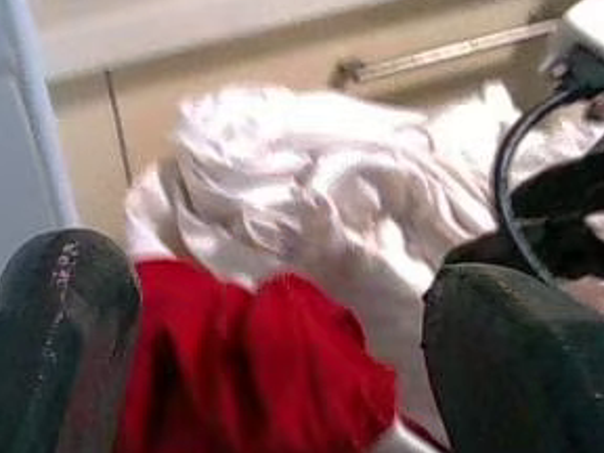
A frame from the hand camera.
What's the depth to the spot at pixel x=575, y=317? 0.082 metres
Judging from the image, how far is the spot at pixel x=368, y=439 from the spot at pixel x=120, y=286? 0.229 metres
How far is the spot at pixel x=248, y=126 from where the picture was taken? 0.517 metres
